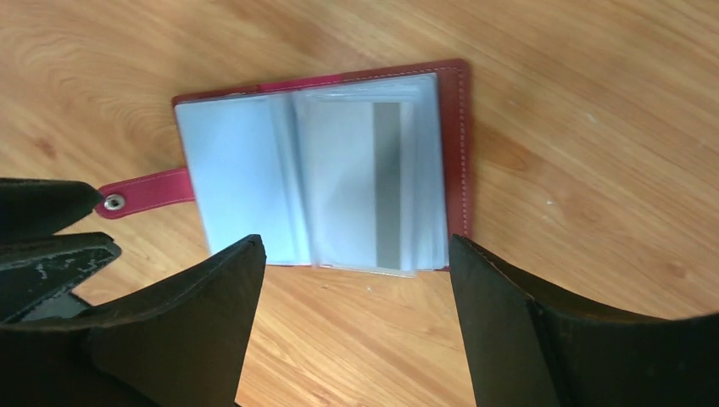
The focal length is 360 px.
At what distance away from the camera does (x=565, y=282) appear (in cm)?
18.0

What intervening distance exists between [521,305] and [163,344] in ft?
0.251

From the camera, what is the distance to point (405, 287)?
20.6 centimetres

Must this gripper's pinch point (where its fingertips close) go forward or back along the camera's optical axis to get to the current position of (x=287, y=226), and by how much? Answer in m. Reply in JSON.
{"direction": "forward", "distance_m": 0.051}

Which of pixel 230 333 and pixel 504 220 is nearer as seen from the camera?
pixel 230 333

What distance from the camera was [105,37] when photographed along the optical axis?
204 mm

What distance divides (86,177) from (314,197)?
0.170m

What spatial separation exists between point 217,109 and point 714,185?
0.227 m

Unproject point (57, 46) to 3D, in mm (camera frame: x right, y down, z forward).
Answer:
(-178, -93, 215)

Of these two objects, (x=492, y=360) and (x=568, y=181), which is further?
(x=568, y=181)

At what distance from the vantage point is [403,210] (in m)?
0.181

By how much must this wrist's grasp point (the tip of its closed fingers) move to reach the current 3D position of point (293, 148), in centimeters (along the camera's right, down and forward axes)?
(-2.5, -4.5, 3.5)

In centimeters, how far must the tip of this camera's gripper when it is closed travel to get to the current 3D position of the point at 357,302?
8.2

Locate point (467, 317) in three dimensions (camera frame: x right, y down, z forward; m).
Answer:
(0.038, 0.039, 0.122)

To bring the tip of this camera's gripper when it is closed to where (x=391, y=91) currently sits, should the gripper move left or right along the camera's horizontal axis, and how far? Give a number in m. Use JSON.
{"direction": "right", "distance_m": 0.022}

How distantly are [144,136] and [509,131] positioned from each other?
8.12 inches

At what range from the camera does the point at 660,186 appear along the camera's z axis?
154 mm

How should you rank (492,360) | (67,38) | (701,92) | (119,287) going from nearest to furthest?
(492,360) → (701,92) → (67,38) → (119,287)

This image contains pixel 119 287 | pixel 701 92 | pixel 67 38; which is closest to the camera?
pixel 701 92

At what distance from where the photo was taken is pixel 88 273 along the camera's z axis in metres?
0.121

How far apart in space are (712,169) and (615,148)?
37mm

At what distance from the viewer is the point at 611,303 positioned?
17.7 centimetres

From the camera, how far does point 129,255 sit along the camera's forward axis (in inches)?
10.22

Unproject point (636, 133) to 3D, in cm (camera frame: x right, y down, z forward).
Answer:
(11.7, -2.8, 15.0)

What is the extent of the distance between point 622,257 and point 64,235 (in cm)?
22.4

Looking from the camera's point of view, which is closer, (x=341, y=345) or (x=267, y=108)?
(x=267, y=108)

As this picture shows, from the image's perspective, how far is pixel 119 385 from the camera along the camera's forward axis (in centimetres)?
6.1
